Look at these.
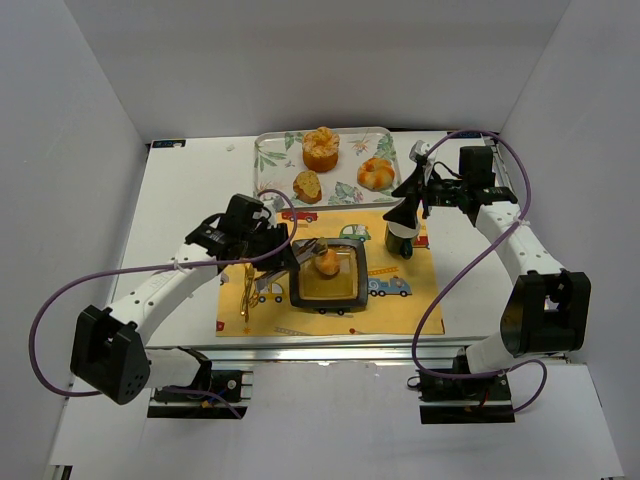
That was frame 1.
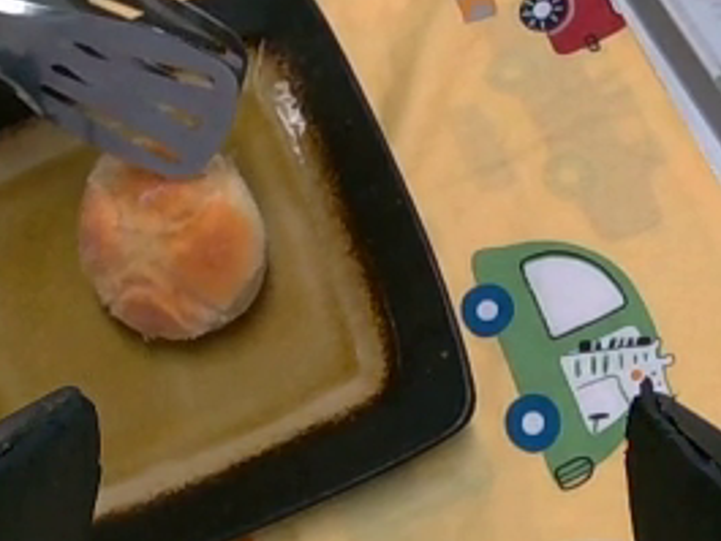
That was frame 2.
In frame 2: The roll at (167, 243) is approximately 6.1 cm in width.
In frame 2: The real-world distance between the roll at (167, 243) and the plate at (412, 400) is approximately 9.5 cm.
